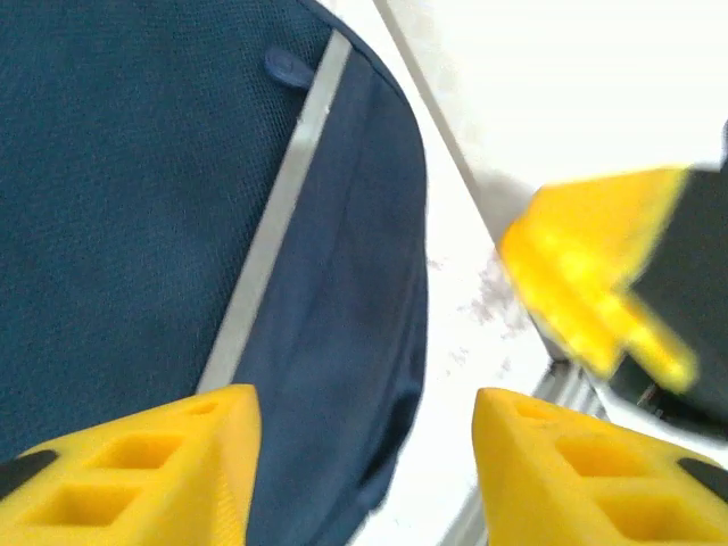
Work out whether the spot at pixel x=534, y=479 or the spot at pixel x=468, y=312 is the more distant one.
The spot at pixel x=468, y=312
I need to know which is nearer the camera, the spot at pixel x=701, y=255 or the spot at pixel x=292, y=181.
The spot at pixel x=701, y=255
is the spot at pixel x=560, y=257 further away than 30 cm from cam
No
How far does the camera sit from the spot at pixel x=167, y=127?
~15.6 cm
